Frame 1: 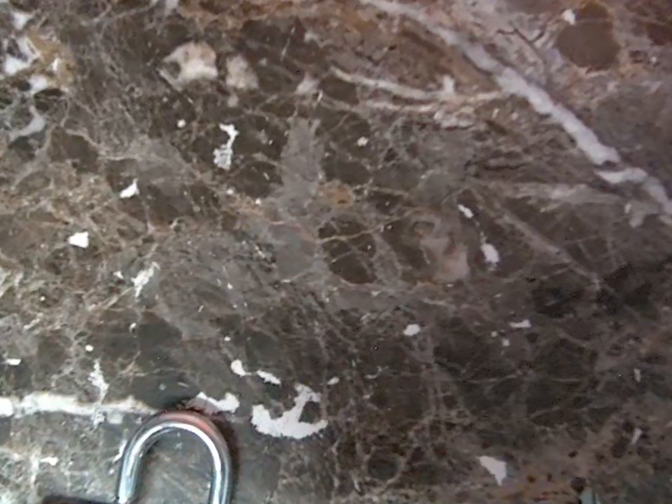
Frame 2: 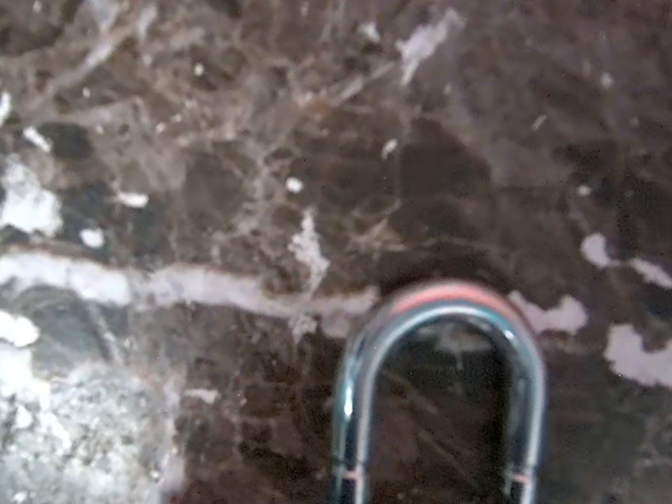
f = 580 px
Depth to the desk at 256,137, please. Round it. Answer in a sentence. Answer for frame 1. The estimated depth of the desk at 256,137 from the camera is 17 centimetres.
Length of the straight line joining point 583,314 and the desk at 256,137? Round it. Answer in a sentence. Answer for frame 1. The estimated distance from the desk at 256,137 to point 583,314 is 10 centimetres.
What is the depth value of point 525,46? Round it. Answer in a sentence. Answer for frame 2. The camera sees point 525,46 at a depth of 9 centimetres.
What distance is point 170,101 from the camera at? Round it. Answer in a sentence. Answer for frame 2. The z-distance from the camera to point 170,101 is 8 centimetres.
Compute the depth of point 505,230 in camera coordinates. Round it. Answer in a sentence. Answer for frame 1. The camera depth at point 505,230 is 17 centimetres.
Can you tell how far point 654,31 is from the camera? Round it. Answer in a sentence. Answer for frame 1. The camera depth at point 654,31 is 17 centimetres.
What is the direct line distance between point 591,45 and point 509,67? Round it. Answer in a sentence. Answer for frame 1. The segment joining point 591,45 and point 509,67 has a length of 2 centimetres.
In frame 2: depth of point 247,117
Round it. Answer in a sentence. As far as I can tell, point 247,117 is 8 centimetres from the camera.
